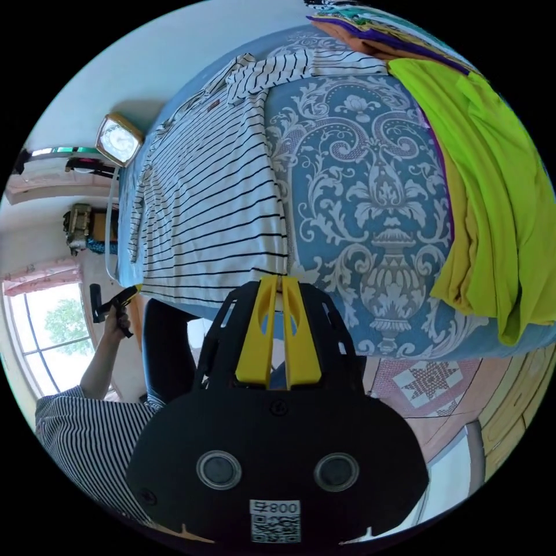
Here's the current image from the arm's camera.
Input: How much distance separates the camera from the surface at (313, 213), in centimeters?
Output: Roughly 23.2 cm
Input: Judge whether the surface at (269, 166) lies more than 40 cm away from the camera.
Output: No
Input: How far into the scene is the surface at (362, 278), counting from the camera, in centimeters?
Output: Roughly 20.8 cm
